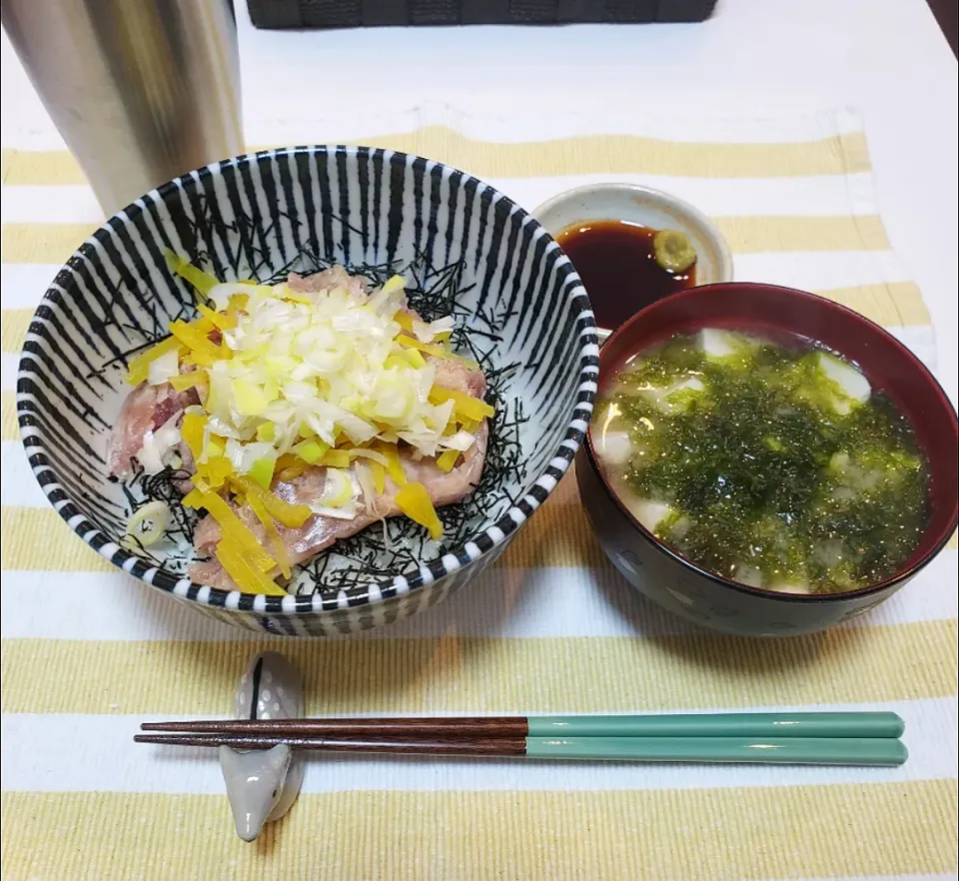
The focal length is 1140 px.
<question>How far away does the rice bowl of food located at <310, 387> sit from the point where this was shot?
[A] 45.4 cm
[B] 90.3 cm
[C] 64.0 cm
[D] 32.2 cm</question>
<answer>D</answer>
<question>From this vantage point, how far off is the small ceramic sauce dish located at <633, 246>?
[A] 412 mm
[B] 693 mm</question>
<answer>A</answer>
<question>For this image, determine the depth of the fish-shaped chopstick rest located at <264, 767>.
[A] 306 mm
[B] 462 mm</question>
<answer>A</answer>
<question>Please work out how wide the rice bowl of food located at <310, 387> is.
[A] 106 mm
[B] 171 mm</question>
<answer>B</answer>
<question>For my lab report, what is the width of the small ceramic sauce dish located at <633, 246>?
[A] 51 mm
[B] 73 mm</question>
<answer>B</answer>
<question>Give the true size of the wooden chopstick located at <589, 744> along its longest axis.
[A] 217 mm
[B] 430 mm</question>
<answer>A</answer>
